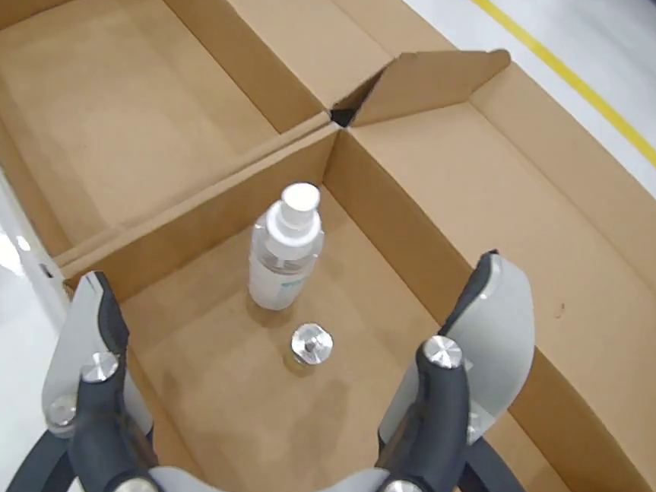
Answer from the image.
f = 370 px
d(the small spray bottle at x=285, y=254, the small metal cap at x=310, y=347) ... 9.8 cm.
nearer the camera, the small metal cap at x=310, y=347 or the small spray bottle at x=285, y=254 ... The small spray bottle.
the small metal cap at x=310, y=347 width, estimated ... 3.0 cm.
